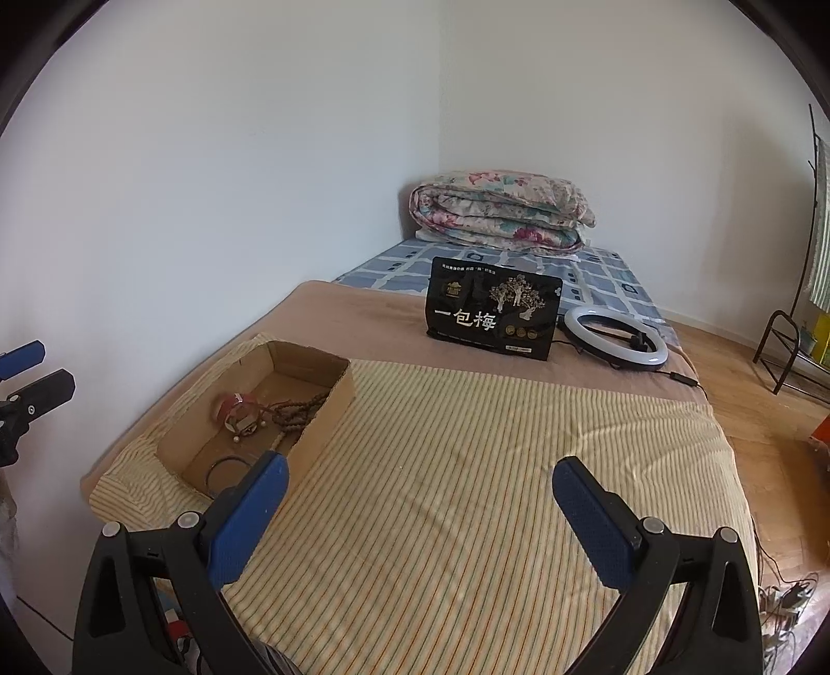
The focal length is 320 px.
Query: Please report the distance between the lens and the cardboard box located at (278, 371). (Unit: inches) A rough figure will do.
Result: around 19 inches
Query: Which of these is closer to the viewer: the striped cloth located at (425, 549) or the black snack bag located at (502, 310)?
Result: the striped cloth
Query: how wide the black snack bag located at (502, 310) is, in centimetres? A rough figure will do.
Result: around 15 centimetres
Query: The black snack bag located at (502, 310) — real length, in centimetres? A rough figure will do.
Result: around 23 centimetres
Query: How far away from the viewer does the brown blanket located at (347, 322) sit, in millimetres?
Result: around 656 millimetres
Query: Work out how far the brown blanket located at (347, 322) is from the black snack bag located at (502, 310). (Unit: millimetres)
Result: around 318 millimetres
